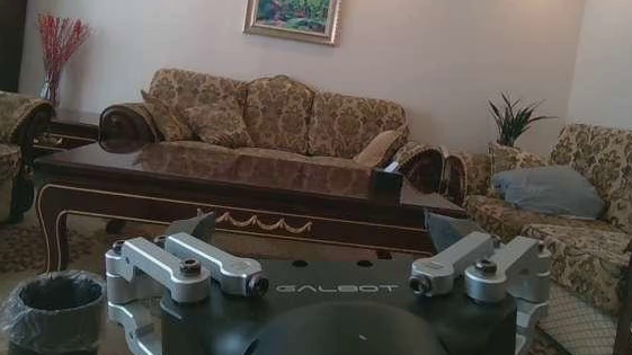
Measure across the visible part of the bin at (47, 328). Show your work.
Physical size ≈ 21.4 cm
Edges: (6, 328), (99, 330)
Size in the image = √((99 − 6)² + (330 − 328)²) = 93 px
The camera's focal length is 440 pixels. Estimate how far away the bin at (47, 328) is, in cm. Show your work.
Distance = focal length × physical size / size in the image = 440 × 21.4 / 93 = 101.2 cm
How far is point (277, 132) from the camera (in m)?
3.455
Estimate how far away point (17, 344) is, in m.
1.029
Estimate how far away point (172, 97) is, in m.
3.390
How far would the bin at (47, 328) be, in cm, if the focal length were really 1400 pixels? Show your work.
Distance = focal length × physical size / size in the image = 1400 × 21.4 / 93 = 322.2 cm
